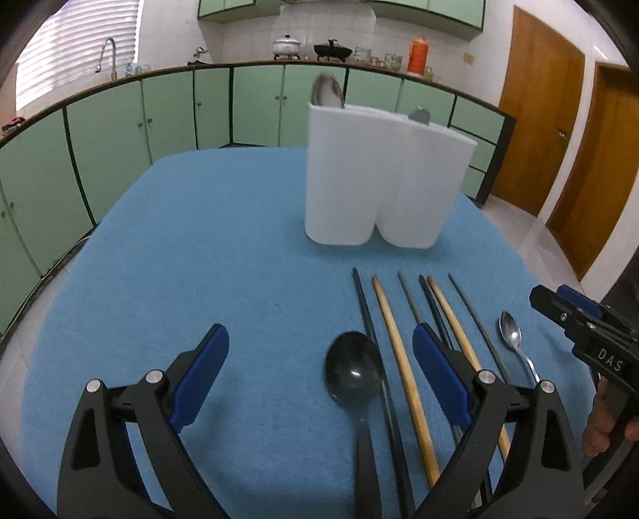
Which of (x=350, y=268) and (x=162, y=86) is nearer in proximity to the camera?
(x=350, y=268)

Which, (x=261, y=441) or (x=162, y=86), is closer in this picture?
(x=261, y=441)

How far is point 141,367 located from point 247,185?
254 millimetres

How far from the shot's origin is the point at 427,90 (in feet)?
3.906

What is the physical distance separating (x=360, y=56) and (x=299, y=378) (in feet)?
6.225

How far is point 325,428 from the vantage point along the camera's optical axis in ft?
0.377

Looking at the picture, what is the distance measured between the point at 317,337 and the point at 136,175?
1.503 m

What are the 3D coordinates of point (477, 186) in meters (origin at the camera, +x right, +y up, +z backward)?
(1.144, 0.559, -1.487)

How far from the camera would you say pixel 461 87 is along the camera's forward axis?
1.437 metres

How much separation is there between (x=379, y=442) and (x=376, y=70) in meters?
1.779

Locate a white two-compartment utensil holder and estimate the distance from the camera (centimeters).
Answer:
(379, 176), 18.9 centimeters

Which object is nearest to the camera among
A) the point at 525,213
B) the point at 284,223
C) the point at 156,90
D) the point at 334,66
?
the point at 284,223

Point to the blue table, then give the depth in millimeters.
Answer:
[199,248], 210 millimeters

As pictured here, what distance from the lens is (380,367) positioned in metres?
0.134

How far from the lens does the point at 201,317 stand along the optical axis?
0.517 ft

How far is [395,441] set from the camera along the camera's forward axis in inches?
4.24

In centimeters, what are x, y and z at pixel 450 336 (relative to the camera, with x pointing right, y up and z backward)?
(10.0, -5.8, -16.6)

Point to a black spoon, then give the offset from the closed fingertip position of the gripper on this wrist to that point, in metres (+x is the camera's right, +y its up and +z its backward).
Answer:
[353, 369], offset (0.018, -0.026, 0.002)

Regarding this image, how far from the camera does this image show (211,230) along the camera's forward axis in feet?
0.756

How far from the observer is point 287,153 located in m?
0.409
